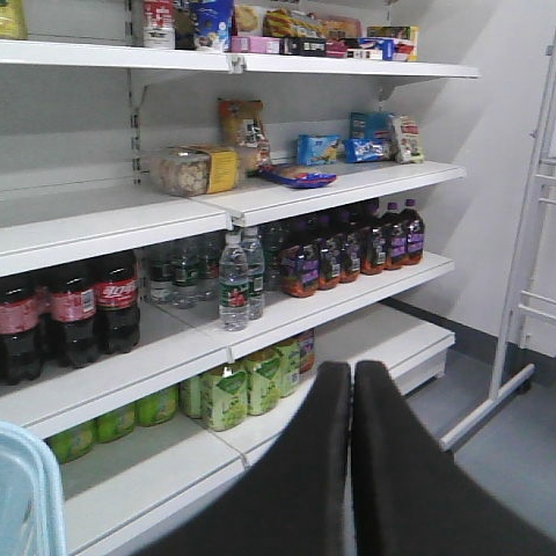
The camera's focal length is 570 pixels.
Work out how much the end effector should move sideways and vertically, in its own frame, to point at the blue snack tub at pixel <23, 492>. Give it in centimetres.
Move 19.6 cm left and 18.5 cm down.
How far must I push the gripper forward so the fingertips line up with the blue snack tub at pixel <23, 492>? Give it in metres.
0.175 m in the pointing direction.
